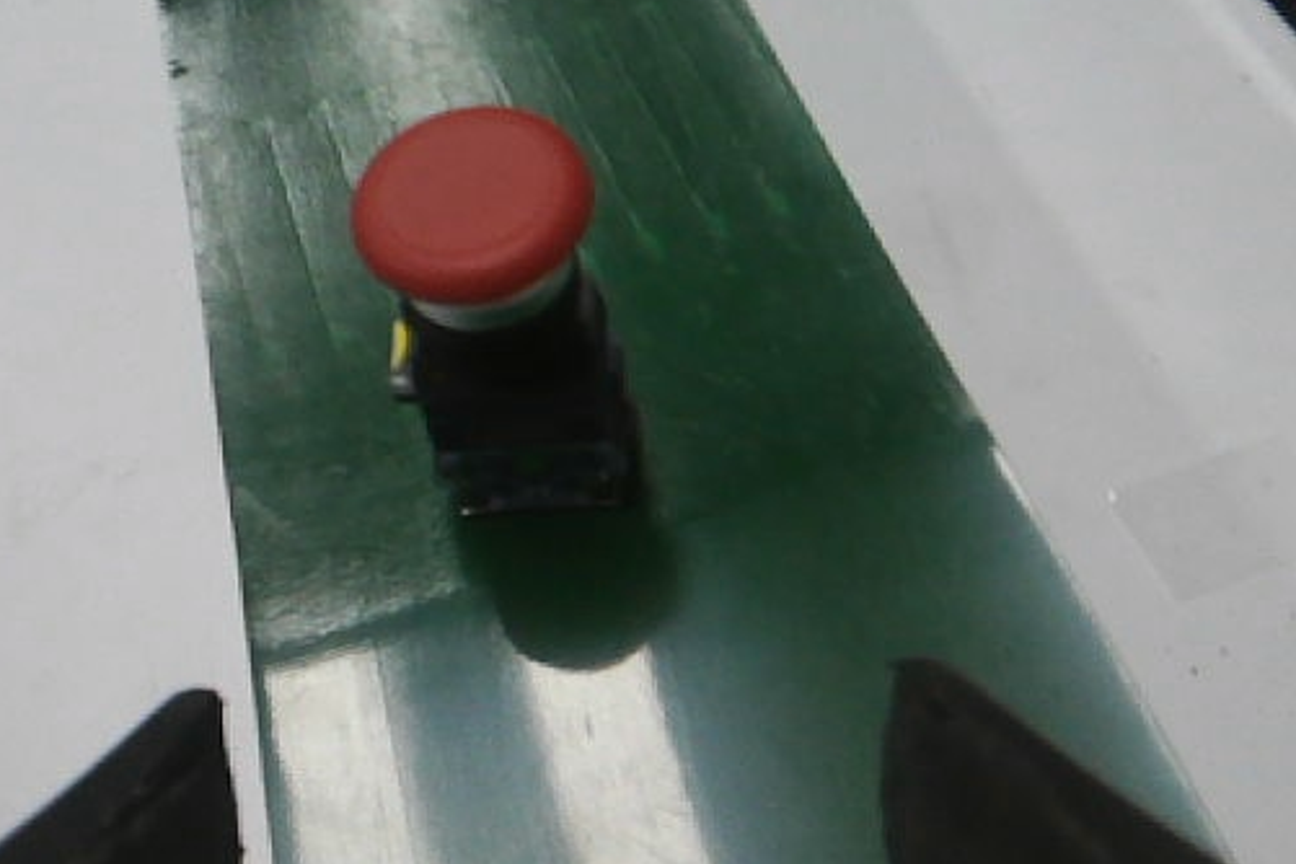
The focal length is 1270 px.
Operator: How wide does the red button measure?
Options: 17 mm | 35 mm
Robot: 35 mm
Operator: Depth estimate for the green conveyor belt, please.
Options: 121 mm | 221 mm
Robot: 221 mm
